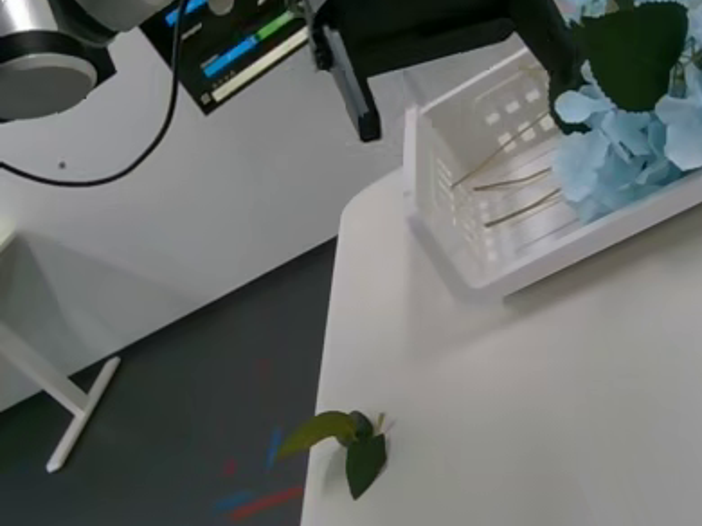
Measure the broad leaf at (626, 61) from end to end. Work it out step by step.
Actual size ≈ 6.3 cm
Edges: (593, 69), (682, 49)
Size in the image = √((682 - 593)² + (69 - 49)²) = 91 px
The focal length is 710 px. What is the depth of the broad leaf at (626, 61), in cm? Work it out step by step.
Depth = focal length × actual size / size in the image = 710 × 6.3 / 91 = 49.2 cm
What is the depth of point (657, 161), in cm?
57.2
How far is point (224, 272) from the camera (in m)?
2.871
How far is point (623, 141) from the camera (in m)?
0.561
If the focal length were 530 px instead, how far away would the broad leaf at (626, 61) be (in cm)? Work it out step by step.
Depth = focal length × actual size / size in the image = 530 × 6.3 / 91 = 36.7 cm
